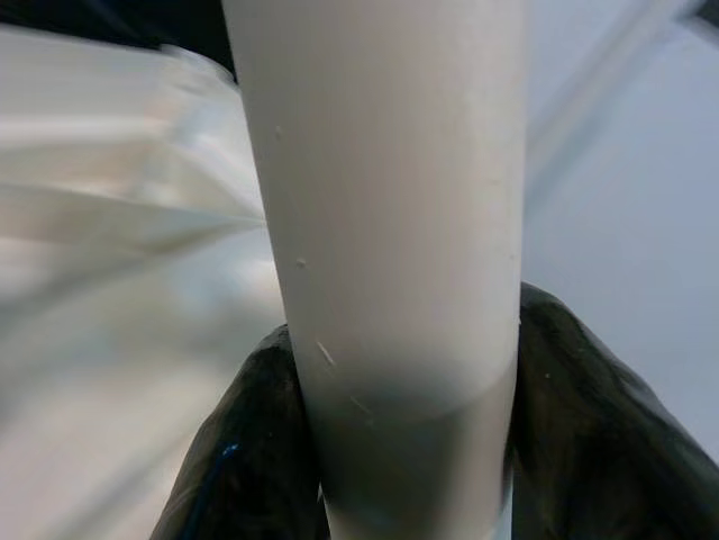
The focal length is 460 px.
Query: How far from the camera would you say pixel 461,435 is (millimeters)?
Result: 64 millimetres
Query: Can you measure pixel 461,435 to pixel 540,401 (millimeters)?
Result: 12 millimetres
Query: Depth estimate for pixel 540,401, please. Report lengths in millimeters.
Result: 62 millimetres
Query: What distance separates pixel 397,420 from pixel 444,205 (millimeters)?
Result: 31 millimetres
Query: Can you tell how far pixel 444,205 is from the camera (millimeters)?
Result: 55 millimetres
